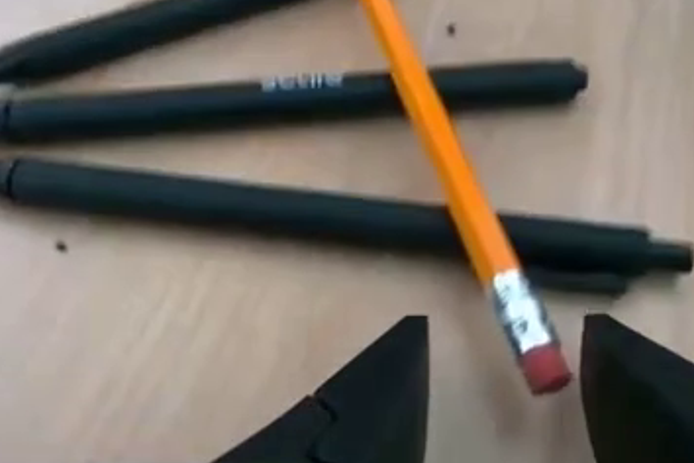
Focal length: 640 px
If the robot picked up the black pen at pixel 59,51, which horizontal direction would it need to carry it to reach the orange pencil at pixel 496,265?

Right.

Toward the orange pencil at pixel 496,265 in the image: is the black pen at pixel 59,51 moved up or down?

Down.

